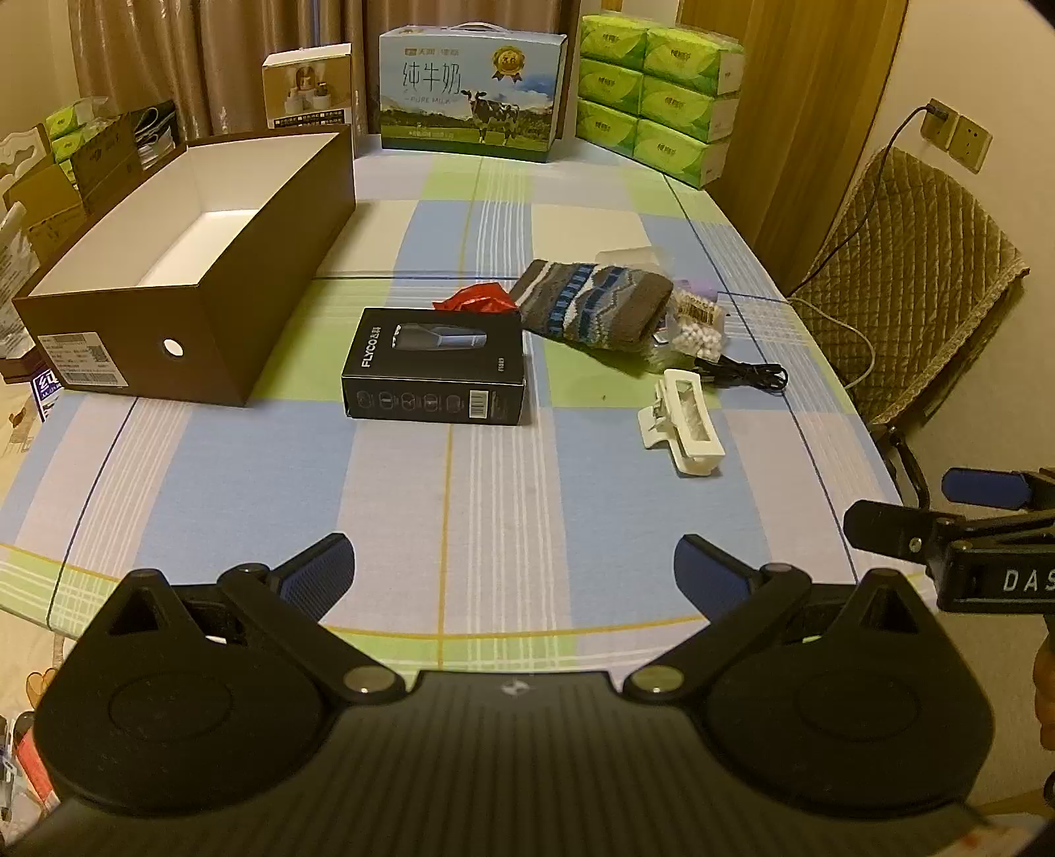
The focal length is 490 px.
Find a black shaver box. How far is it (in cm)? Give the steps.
Position in the image: (434, 363)
Edge pixels: (342, 370), (524, 363)
Span in pixels = √((524 − 342)² + (370 − 363)²) = 182 px
True span ≈ 12.6 cm
Depth = focal length × true span / span in pixels = 490 × 12.6 / 182 = 33.9 cm
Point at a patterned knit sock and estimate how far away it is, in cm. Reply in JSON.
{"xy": [593, 306], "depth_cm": 40.0}
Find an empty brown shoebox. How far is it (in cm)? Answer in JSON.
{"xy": [218, 316], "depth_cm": 29.0}
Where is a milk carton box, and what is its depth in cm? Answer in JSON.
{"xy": [472, 91], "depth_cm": 61.0}
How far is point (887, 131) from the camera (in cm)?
67.3
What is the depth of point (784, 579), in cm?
8.3
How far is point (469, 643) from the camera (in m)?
0.254
